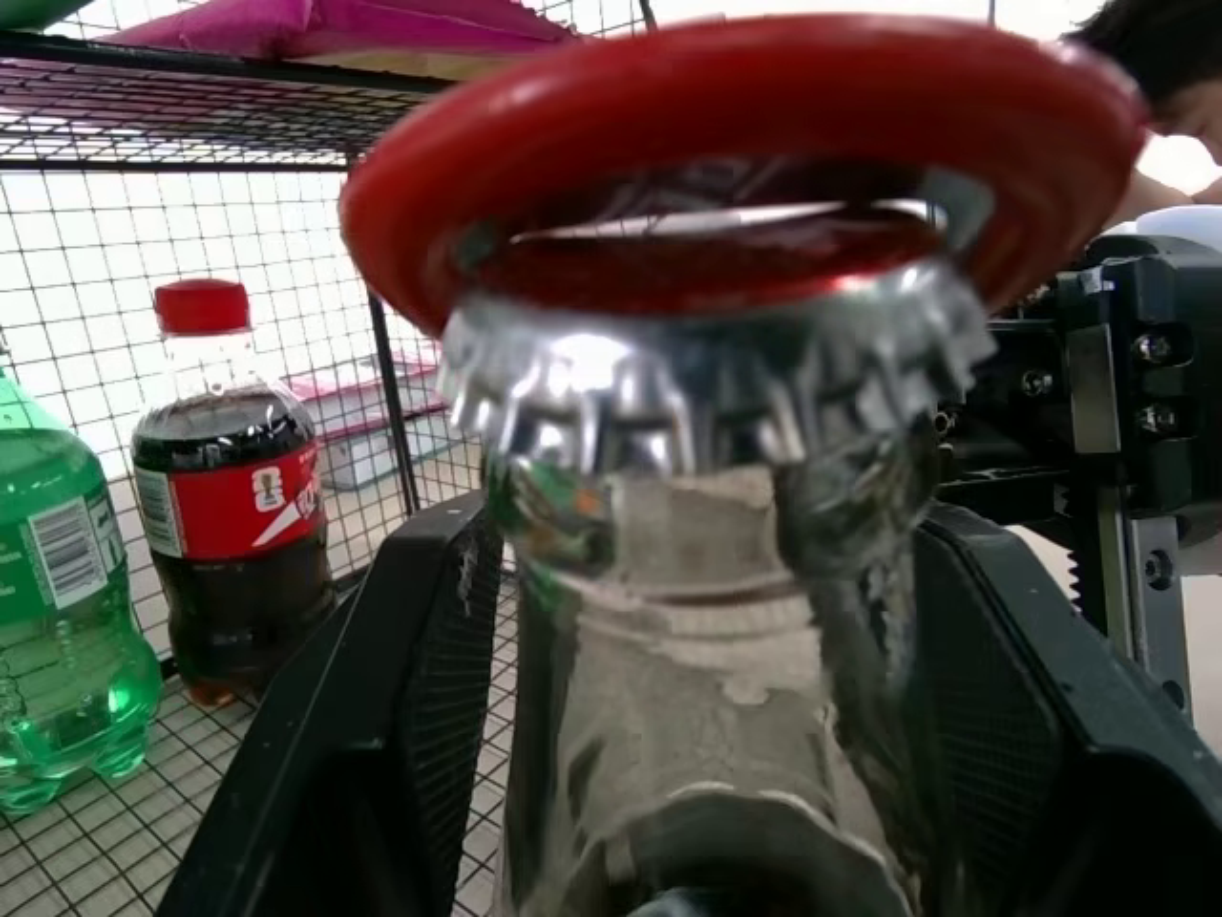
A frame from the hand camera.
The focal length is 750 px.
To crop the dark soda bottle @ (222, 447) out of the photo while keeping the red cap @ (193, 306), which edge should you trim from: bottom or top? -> bottom
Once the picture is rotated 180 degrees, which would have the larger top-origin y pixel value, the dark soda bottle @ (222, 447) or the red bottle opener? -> the red bottle opener
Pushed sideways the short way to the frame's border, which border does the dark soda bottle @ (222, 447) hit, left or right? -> left
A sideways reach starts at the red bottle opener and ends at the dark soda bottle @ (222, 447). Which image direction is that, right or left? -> left
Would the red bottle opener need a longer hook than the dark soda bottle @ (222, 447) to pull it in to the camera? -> no
